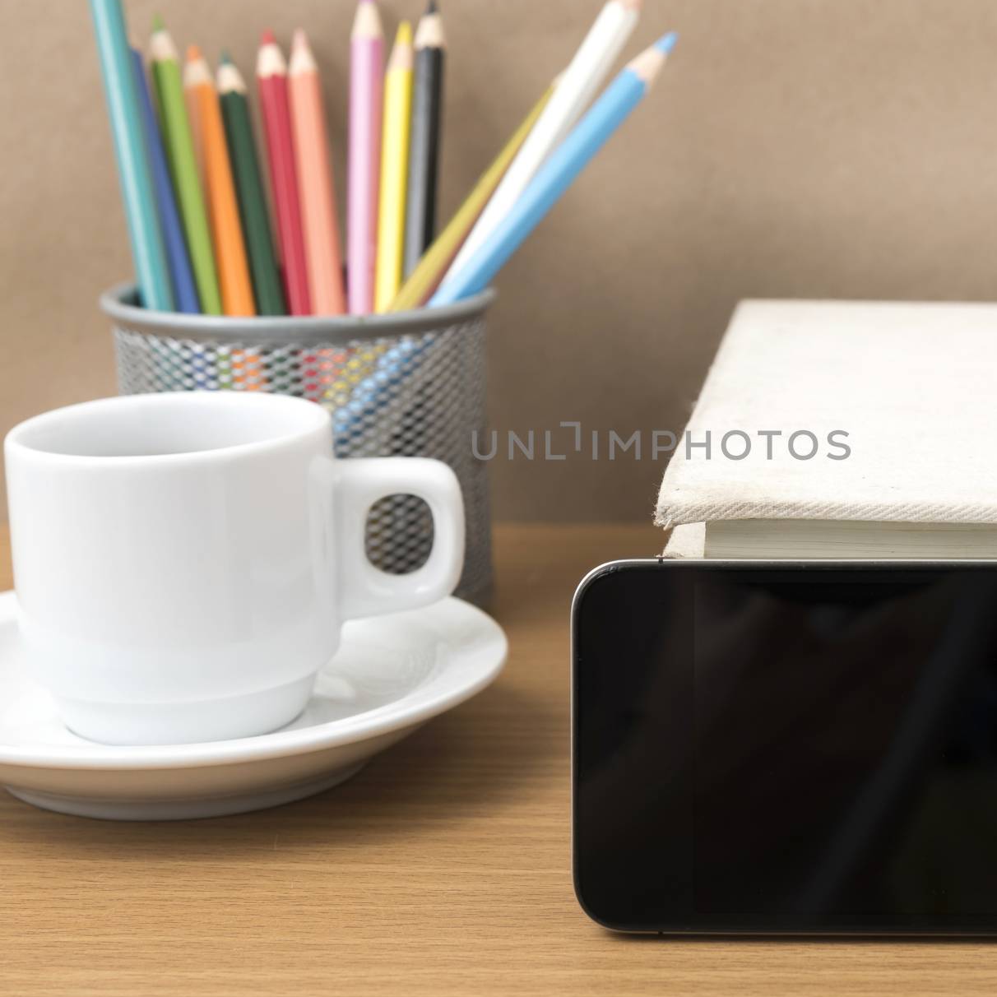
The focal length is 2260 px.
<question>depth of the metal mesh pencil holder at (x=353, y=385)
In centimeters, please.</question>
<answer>49.6 centimeters</answer>
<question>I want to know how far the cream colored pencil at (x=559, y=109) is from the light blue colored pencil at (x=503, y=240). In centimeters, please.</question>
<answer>3.4 centimeters</answer>
